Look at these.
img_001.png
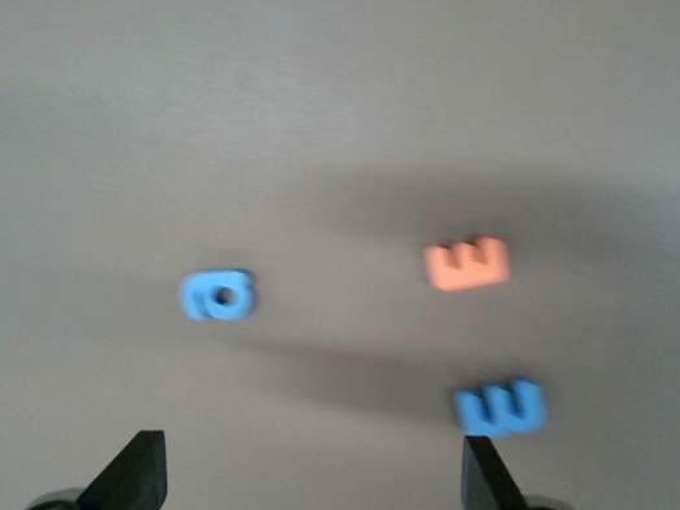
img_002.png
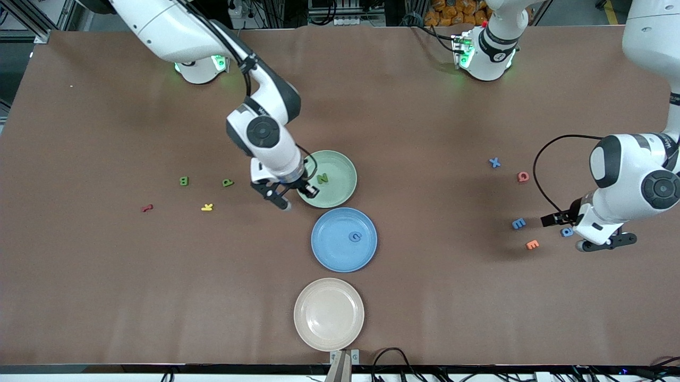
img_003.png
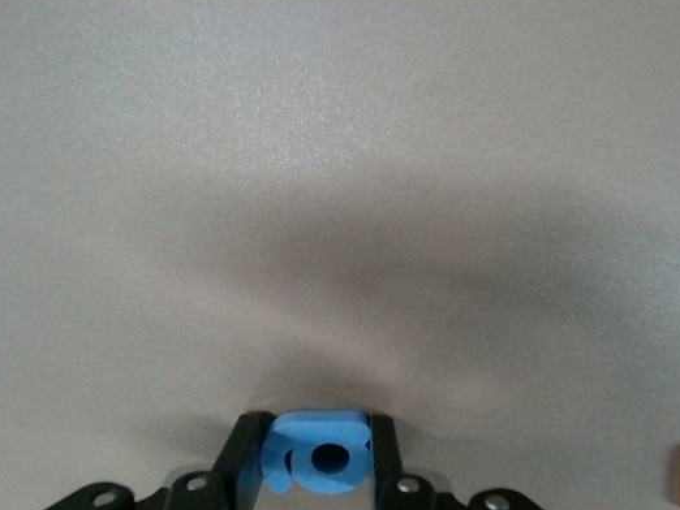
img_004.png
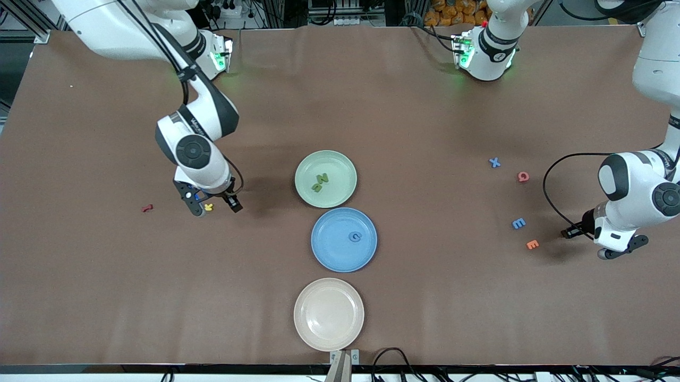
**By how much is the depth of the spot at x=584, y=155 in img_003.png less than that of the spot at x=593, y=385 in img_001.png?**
97 millimetres

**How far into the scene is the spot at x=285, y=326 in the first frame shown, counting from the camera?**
approx. 253 millimetres

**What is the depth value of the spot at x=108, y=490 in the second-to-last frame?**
approx. 110 millimetres

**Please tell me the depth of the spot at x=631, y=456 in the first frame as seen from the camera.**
approx. 242 millimetres

